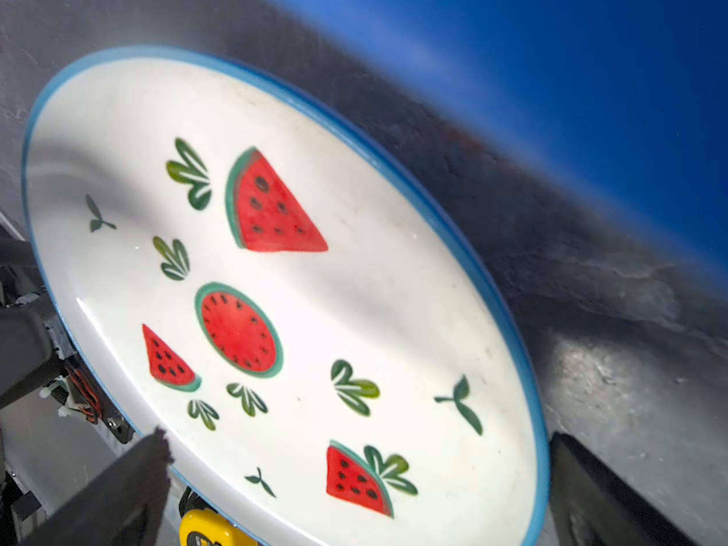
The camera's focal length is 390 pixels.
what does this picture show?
a close-up from a gripper camera of a white plate with a blue rim and watermelon designs, against a dark grey surface.
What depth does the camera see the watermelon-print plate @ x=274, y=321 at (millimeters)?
137
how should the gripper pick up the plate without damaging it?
grip it gently by the rim and keep it steady, since it could chip or crack if dropped.
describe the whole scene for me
a white oval-looking dish with a blue rim and painted fruit and leaves fills most of the view, with dark gripper fingers at the bottom edge. it's in front of a dark grey, scuffed surface, and a big blurry blue shape covers the top right corner. on the lower left there's some clutter, including red wires, dark parts and something yellow and black.
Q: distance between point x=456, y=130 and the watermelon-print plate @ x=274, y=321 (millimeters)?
83
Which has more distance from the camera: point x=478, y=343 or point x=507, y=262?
point x=507, y=262
